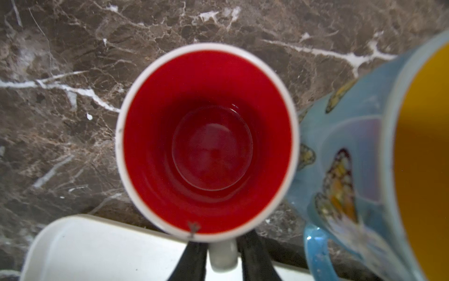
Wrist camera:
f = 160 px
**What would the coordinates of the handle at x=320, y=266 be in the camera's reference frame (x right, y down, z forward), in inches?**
(2.8, 3.5, 4.6)

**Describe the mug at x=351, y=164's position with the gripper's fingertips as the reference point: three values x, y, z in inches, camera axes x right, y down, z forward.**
(1.6, -1.7, -1.8)

